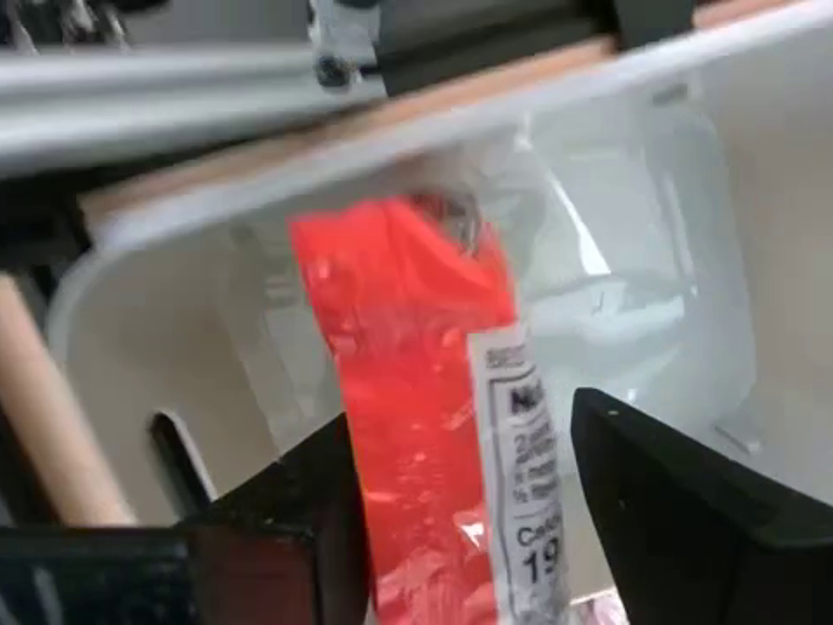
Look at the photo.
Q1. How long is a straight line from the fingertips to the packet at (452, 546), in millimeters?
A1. 34 mm

